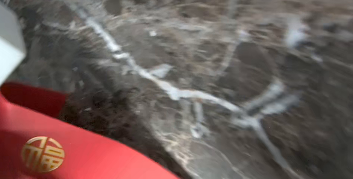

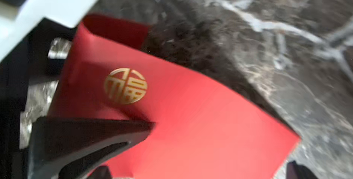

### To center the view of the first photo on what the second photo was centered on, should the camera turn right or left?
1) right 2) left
2)

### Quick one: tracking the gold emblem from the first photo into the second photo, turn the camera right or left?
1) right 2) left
1)

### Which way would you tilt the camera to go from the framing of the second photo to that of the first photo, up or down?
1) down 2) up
2)

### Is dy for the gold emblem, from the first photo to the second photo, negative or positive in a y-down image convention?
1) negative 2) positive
1)

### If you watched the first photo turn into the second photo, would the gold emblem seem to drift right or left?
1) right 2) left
1)

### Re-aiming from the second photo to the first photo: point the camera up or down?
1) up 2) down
1)

